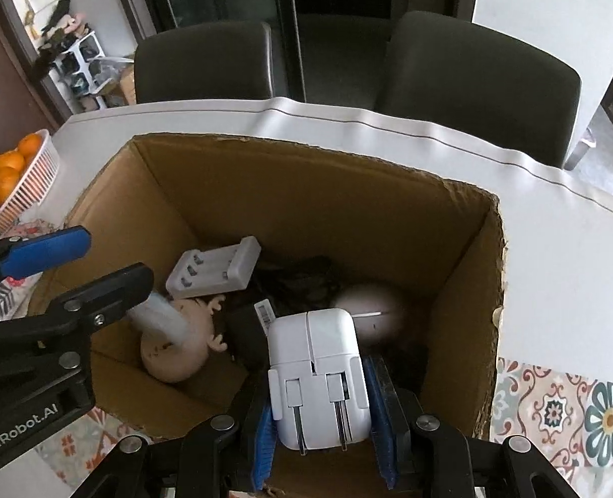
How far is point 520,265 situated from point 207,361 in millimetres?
315

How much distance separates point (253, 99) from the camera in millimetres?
464

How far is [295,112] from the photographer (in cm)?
42.5

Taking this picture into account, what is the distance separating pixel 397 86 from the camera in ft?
1.688

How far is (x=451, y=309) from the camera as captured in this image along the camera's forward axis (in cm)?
16.4

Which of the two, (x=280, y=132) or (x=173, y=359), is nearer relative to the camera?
(x=173, y=359)

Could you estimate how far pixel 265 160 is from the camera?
0.166 metres

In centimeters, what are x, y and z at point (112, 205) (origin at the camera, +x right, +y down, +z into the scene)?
(-13.6, -3.4, 18.6)

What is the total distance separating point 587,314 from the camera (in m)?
0.229

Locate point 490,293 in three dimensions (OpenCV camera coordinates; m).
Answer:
(0.074, 0.016, 0.109)

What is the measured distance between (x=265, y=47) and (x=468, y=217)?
462 mm

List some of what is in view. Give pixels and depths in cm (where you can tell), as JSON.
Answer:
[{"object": "open cardboard box", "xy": [470, 249], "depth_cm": 15.5}, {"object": "white battery charger", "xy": [215, 268], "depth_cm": 24.0}, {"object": "patterned cloth", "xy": [597, 416]}, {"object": "pale ball", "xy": [369, 313], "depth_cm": 22.1}, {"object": "white plug adapter", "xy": [310, 340], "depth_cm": 9.1}, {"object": "beige round deer figurine", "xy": [173, 356], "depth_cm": 20.6}]

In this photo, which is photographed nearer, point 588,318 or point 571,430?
point 571,430

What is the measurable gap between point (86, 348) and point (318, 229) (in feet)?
0.514

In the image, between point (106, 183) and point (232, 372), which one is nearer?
point (106, 183)

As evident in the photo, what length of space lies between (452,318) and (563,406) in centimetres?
19.4

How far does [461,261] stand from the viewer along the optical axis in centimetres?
17.0

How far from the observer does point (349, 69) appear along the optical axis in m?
1.843
